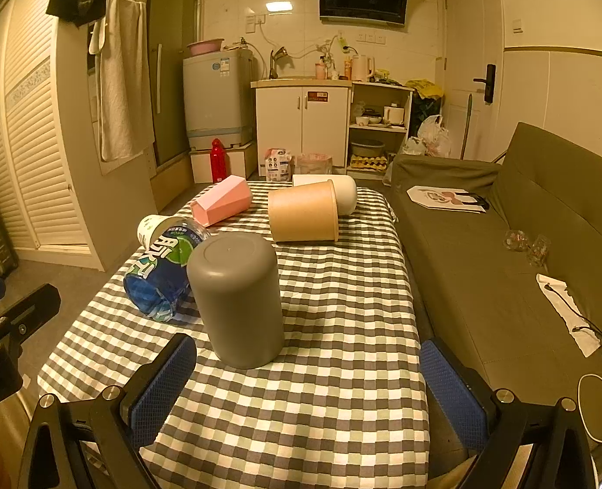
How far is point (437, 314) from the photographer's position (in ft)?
2.047

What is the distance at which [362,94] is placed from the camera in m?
1.928

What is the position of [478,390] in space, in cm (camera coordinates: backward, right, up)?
(-6.0, 5.5, -4.5)

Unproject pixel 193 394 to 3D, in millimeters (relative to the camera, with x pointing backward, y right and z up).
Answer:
(-186, -91, -123)

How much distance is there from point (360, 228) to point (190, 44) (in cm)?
217.5

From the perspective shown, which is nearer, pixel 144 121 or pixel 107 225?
pixel 107 225

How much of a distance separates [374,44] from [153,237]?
243.2 cm

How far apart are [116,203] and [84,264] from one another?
0.386 m

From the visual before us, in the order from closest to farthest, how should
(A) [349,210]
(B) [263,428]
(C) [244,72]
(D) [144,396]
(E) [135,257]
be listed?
(D) [144,396]
(B) [263,428]
(E) [135,257]
(A) [349,210]
(C) [244,72]

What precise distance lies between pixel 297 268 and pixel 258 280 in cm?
16.0

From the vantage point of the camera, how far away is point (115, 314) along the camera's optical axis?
0.846 feet

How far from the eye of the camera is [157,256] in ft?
0.806

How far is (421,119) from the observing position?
6.088 ft

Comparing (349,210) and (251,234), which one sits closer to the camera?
(251,234)

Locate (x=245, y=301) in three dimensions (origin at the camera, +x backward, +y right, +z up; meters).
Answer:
(-0.176, -0.037, -0.038)

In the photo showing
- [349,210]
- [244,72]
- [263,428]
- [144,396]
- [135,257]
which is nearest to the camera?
[144,396]

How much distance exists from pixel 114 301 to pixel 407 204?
1.002 m

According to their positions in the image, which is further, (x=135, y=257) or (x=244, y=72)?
(x=244, y=72)

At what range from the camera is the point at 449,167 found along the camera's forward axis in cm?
108.5

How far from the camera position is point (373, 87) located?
1.882 meters

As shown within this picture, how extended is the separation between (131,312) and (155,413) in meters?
0.248

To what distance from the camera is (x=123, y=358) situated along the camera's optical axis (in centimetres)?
20.7

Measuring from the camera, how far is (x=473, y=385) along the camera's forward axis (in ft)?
0.207
